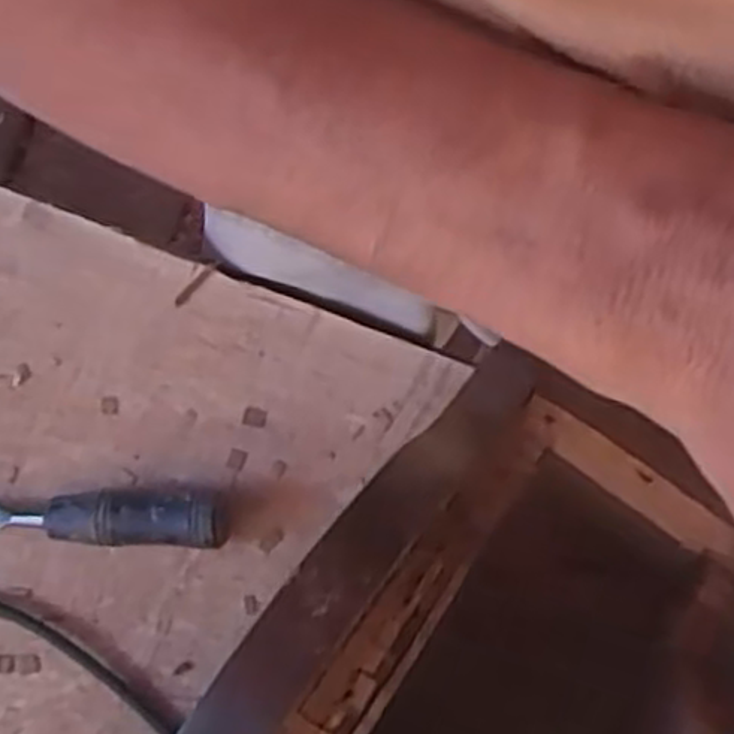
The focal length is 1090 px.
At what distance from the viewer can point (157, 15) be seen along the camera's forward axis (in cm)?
23.7

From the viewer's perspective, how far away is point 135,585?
52.8 centimetres

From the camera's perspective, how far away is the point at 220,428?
1.800ft

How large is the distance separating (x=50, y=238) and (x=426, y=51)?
395mm

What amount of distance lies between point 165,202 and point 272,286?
2.643 ft

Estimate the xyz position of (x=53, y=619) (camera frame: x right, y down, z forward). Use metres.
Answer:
(-0.155, 0.125, 0.525)

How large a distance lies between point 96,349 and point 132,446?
0.06m

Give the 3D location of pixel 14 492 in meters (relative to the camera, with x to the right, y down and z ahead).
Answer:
(-0.179, 0.064, 0.541)

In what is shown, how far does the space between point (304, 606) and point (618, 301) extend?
133 mm

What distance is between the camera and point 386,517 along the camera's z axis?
32.6 centimetres

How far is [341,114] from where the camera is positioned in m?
0.23

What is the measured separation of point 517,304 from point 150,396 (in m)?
0.36

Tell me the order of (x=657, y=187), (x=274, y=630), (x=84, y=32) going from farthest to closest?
(x=274, y=630) → (x=84, y=32) → (x=657, y=187)

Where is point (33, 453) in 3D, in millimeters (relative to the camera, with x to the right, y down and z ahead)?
(-170, 44, 545)

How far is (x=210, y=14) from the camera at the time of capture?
0.24 metres

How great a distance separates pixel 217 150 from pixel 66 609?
13.79 inches

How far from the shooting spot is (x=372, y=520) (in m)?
0.32

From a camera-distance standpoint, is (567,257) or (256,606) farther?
(256,606)

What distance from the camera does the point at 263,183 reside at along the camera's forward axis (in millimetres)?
241

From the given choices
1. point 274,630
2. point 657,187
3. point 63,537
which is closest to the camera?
point 657,187

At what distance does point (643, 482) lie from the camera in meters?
0.46

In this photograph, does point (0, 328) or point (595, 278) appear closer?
point (595, 278)

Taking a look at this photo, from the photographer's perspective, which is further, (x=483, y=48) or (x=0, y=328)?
(x=0, y=328)
